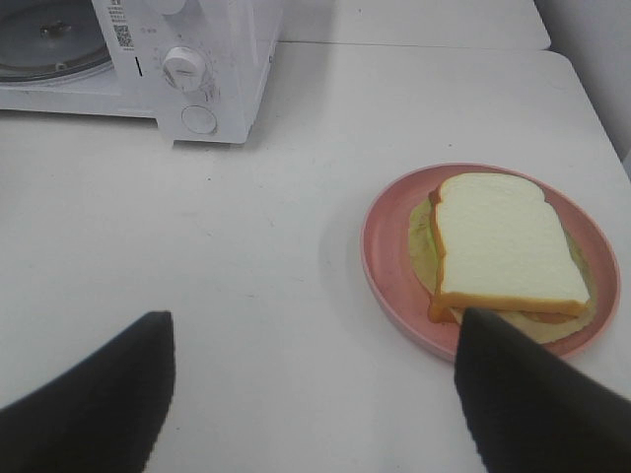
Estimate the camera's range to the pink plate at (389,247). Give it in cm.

about 44 centimeters

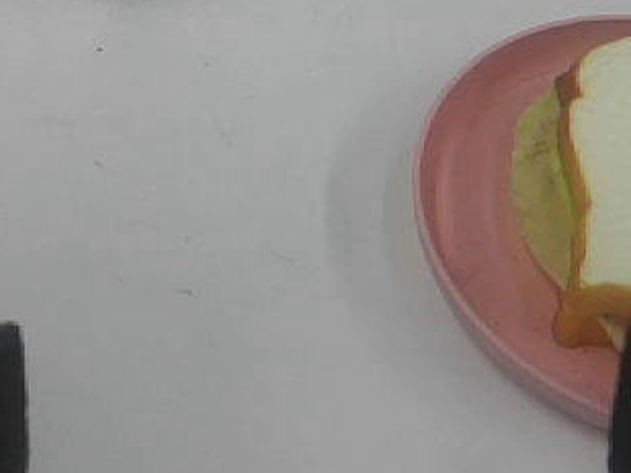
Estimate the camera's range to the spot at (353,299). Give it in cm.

about 42 centimeters

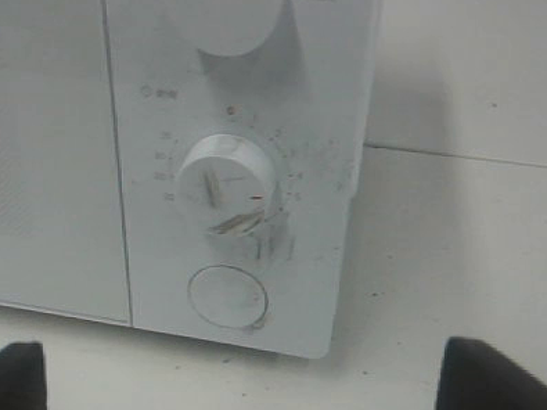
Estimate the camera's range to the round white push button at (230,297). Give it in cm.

about 31 centimeters

